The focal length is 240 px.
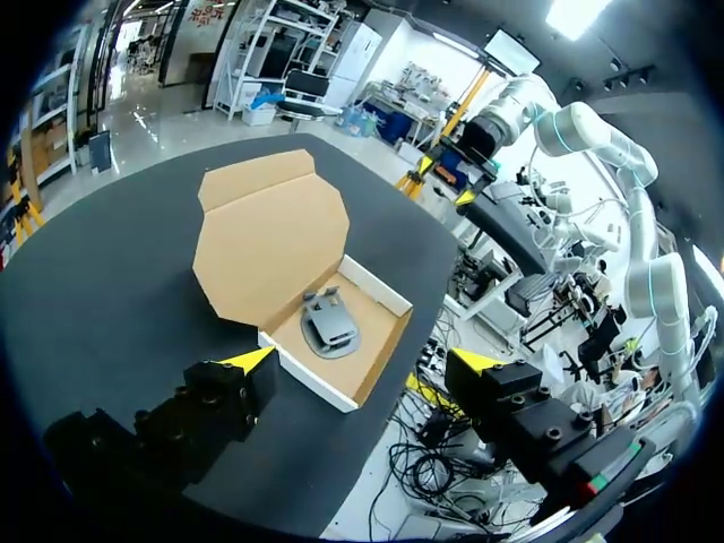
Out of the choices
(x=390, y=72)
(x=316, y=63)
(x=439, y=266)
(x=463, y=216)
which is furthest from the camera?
(x=390, y=72)

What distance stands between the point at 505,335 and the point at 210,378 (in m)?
2.099

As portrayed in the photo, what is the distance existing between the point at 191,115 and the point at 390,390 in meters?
3.514

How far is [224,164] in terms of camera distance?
46.5cm

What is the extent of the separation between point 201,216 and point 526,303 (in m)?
2.147

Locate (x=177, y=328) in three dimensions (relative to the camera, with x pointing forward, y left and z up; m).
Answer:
(0.225, 0.234, -0.079)

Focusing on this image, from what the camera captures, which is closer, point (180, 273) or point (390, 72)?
point (180, 273)

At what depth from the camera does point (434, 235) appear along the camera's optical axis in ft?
2.200

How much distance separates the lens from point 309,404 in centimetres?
24.8

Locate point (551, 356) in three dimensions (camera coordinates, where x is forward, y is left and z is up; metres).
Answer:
(1.614, -1.765, -0.861)

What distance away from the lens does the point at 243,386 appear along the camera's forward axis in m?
0.068

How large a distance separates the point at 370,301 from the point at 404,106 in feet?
14.781

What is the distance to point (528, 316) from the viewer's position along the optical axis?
1.575 meters

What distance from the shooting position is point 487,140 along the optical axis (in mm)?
341

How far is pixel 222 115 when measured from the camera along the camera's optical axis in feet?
7.445

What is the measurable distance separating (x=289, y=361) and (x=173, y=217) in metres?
0.322

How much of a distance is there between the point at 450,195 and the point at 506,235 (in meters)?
2.769

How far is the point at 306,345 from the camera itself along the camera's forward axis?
29.8cm

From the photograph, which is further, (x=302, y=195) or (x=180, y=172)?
(x=180, y=172)

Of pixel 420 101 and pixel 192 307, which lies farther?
pixel 420 101

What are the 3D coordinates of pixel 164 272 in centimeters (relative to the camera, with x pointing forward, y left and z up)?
(25.6, 28.7, -0.9)

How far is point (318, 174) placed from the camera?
0.605 meters

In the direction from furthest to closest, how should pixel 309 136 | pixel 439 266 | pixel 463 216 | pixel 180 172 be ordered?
pixel 463 216
pixel 309 136
pixel 439 266
pixel 180 172
